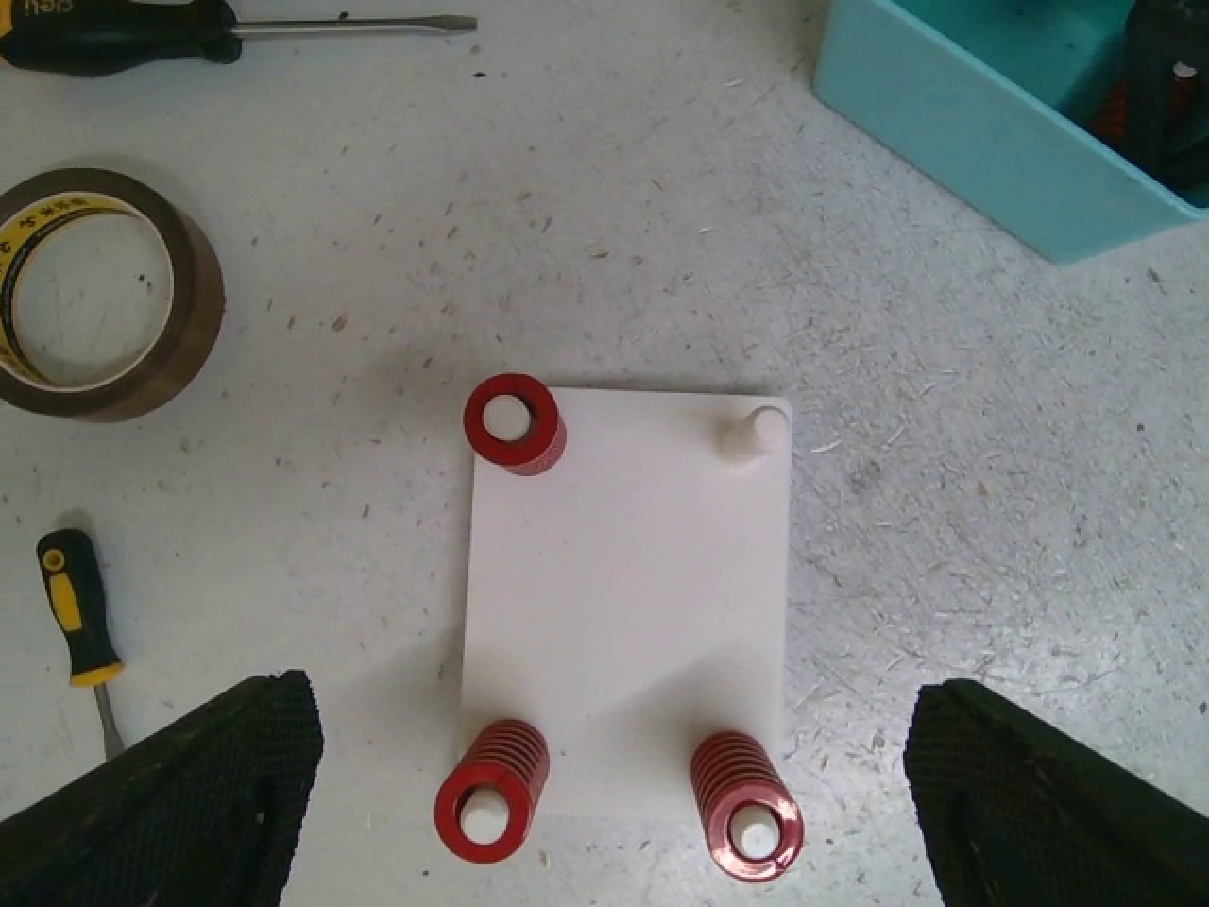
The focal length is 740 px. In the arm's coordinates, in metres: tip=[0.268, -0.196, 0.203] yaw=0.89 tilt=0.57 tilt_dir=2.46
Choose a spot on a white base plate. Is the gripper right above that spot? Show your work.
White base plate: at (628, 594)
Going straight down, the gripper lands at: (628, 612)
Error right in the image ≈ 0.001 m
Error up in the image ≈ 0.007 m
Image right, in the arm's axes = (cos(yaw), sin(yaw)) = (cos(0.89), sin(0.89)) = (0.629, 0.777)
Image up, in the arm's axes = (-sin(yaw), cos(yaw)) = (-0.777, 0.629)
Move = error right * image right + error up * image up = 0.001 * (0.629, 0.777) + 0.007 * (-0.777, 0.629) = (-0.005, 0.005) m
New position = tip + move = (0.268, -0.196) + (-0.005, 0.005) = (0.263, -0.191) m
Length of the move = sqrt((-0.005)^2 + 0.005^2) = 0.007 m
Lined up (within 0.02 m)? 0.007 < 0.02, so yes
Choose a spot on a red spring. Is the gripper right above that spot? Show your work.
Red spring: at (737, 783)
Going straight down, the gripper lands at: (628, 612)
Error right in the image ≈ 0.033 m
Error up in the image ≈ -0.048 m
Image right, in the arm's axes = (cos(yaw), sin(yaw)) = (cos(0.89), sin(0.89)) = (0.629, 0.777)
Image up, in the arm's axes = (-sin(yaw), cos(yaw)) = (-0.777, 0.629)
Move = error right * image right + error up * image up = 0.033 * (0.629, 0.777) + (-0.048) * (-0.777, 0.629) = (0.058, -0.005) m
New position = tip + move = (0.268, -0.196) + (0.058, -0.005) = (0.326, -0.201) m
Length of the move = sqrt(0.058^2 + (-0.005)^2) = 0.058 m
Lined up (within 0.02 m)? 0.058 >= 0.02, so no
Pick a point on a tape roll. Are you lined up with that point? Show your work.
Tape roll: at (57, 199)
Going straight down, the gripper lands at: (628, 612)
Error right in the image ≈ -0.227 m
Error up in the image ≈ 0.165 m
Image right, in the arm's axes = (cos(yaw), sin(yaw)) = (cos(0.89), sin(0.89)) = (0.629, 0.777)
Image up, in the arm's axes = (-sin(yaw), cos(yaw)) = (-0.777, 0.629)
Move = error right * image right + error up * image up = -0.227 * (0.629, 0.777) + 0.165 * (-0.777, 0.629) = (-0.271, -0.073) m
New position = tip + move = (0.268, -0.196) + (-0.271, -0.073) = (-0.003, -0.269) m
Length of the move = sqrt((-0.271)^2 + (-0.073)^2) = 0.281 m
Lined up (within 0.02 m)? 0.281 >= 0.02, so no
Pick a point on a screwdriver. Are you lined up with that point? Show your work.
Screwdriver: at (153, 29)
Going straight down, the gripper lands at: (628, 612)
Error right in the image ≈ -0.189 m
Error up in the image ≈ 0.234 m
Image right, in the arm's axes = (cos(yaw), sin(yaw)) = (cos(0.89), sin(0.89)) = (0.629, 0.777)
Image up, in the arm's axes = (-sin(yaw), cos(yaw)) = (-0.777, 0.629)
Move = error right * image right + error up * image up = -0.189 * (0.629, 0.777) + 0.234 * (-0.777, 0.629) = (-0.301, 0.000) m
New position = tip + move = (0.268, -0.196) + (-0.301, 0.000) = (-0.033, -0.196) m
Length of the move = sqrt((-0.301)^2 + 0.000^2) = 0.301 m
Lined up (within 0.02 m)? 0.301 >= 0.02, so no
